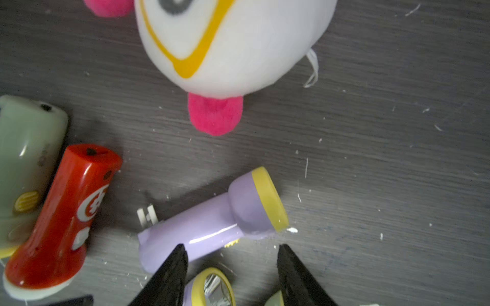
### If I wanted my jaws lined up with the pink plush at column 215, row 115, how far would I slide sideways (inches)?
left 0.6 inches

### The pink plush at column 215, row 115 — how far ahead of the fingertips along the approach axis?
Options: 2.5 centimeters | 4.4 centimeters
4.4 centimeters

